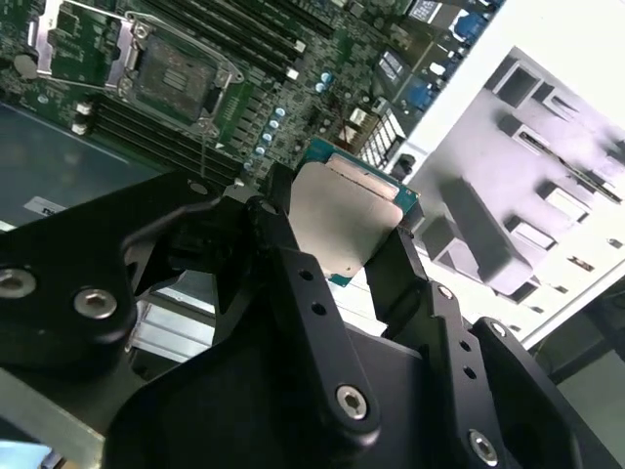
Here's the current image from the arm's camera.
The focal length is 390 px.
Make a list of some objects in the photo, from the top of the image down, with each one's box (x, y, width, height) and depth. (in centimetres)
- black RAM slot: [264, 0, 70, 38]; 30.4 cm
- black RAM slot: [198, 0, 103, 61]; 30.8 cm
- green motherboard: [0, 0, 411, 188]; 33.2 cm
- black RAM slot: [170, 0, 118, 67]; 30.5 cm
- metal CPU socket: [134, 36, 83, 88]; 33.2 cm
- black RAM slot: [97, 99, 144, 77]; 36.9 cm
- black RAM slot: [98, 113, 142, 67]; 36.6 cm
- black RAM slot: [97, 114, 139, 70]; 36.3 cm
- black RAM slot: [93, 121, 140, 71]; 35.6 cm

